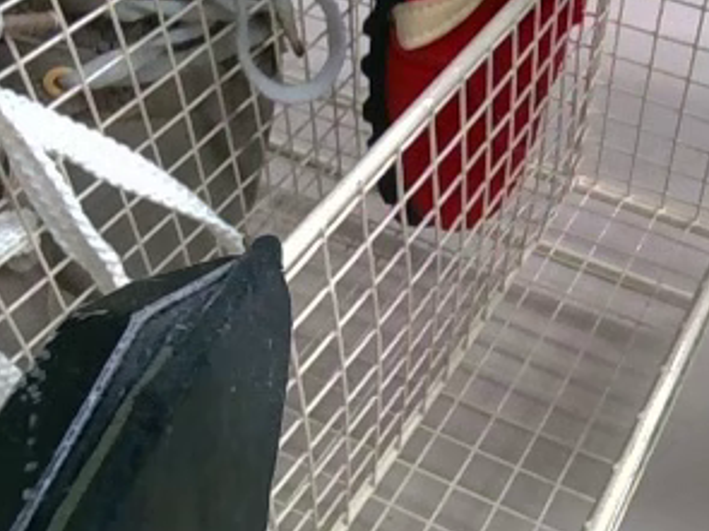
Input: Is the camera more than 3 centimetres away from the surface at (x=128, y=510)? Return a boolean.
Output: True
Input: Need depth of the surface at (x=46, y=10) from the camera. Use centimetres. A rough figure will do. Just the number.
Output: 20
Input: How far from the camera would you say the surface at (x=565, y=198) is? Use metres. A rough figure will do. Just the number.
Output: 0.37
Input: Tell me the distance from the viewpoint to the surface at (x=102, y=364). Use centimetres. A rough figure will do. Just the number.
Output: 7
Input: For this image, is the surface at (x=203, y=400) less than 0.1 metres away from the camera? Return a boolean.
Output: True
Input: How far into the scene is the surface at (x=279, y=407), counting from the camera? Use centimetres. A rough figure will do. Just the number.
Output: 10
